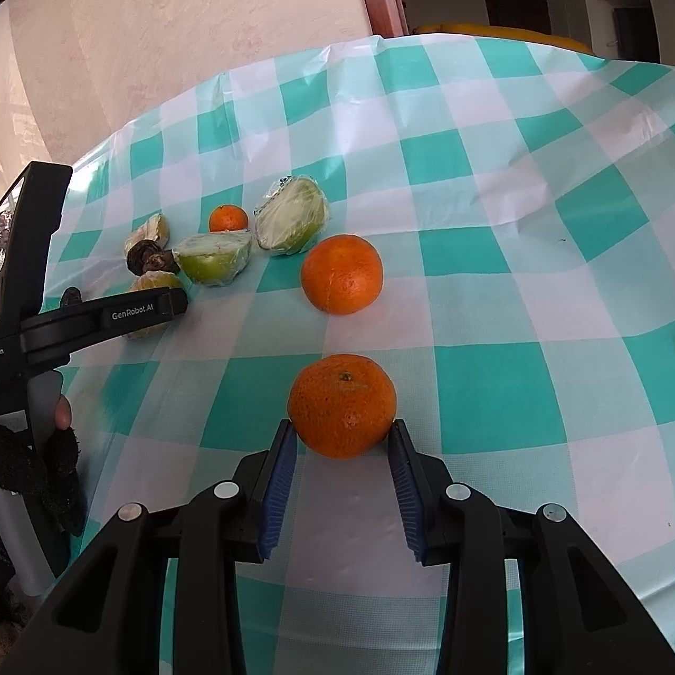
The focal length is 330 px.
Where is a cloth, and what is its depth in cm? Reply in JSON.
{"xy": [560, 212], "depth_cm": 17.3}
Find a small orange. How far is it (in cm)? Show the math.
Location: (343, 270)
Edge pixels: (305, 293), (379, 256)
Size in pixels = √((379 − 305)² + (293 − 256)²) = 83 px
Actual size ≈ 4.4 cm
Depth = focal length × actual size / size in pixels = 330 × 4.4 / 83 = 17.5 cm
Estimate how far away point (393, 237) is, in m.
0.229
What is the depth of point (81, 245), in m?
0.322
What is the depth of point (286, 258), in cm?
23.9
